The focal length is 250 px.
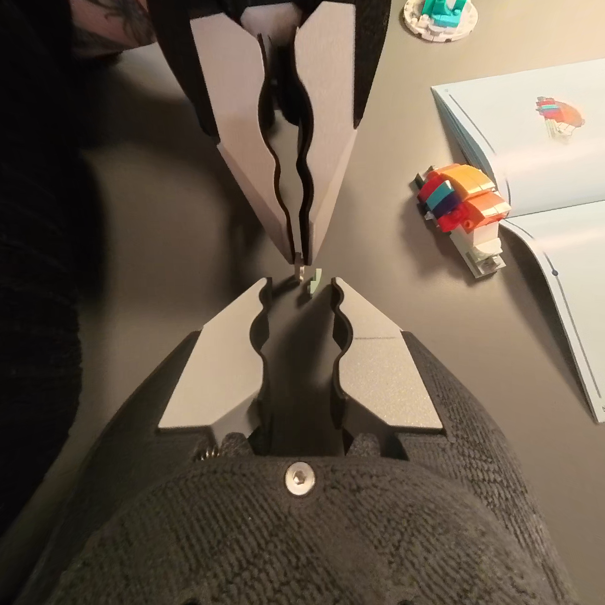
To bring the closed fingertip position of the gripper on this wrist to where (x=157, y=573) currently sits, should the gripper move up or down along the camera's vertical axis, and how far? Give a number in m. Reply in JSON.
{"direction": "down", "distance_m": 0.055}

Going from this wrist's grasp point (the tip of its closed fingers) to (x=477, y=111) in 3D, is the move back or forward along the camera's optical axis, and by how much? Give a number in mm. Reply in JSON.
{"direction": "forward", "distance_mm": 32}

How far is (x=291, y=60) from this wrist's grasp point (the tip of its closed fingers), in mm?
98

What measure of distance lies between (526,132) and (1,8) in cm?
28.6

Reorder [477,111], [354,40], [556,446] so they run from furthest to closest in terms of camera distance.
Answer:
[477,111] > [556,446] > [354,40]

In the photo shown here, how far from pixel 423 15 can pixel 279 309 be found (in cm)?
28.1

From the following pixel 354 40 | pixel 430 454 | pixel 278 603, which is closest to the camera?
pixel 278 603

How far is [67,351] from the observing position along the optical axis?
0.403ft

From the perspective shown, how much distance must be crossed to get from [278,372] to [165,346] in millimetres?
68

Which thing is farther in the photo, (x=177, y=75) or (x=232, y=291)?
(x=232, y=291)

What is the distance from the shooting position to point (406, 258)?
161 millimetres

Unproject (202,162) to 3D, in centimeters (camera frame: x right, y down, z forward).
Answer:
(-7.4, -10.3, 18.6)

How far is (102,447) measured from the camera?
0.195 ft

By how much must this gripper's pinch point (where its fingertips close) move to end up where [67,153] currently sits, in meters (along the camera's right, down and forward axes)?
(-0.151, -0.082, 0.011)

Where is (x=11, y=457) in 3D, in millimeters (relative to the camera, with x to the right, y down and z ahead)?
(-114, 61, 100)

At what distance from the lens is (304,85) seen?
104 mm

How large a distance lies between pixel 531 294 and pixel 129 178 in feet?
0.907

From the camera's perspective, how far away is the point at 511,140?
0.171 meters

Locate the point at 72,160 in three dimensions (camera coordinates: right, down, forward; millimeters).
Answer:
(-158, -97, 174)

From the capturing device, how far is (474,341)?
145 millimetres

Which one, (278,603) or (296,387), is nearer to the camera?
(278,603)

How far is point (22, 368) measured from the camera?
100mm

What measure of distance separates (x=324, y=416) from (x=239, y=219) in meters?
0.134

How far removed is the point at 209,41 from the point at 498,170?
0.174 meters

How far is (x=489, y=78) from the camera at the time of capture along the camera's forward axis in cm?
20.3

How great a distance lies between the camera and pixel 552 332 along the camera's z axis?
0.476ft

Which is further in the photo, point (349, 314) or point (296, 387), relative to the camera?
point (296, 387)
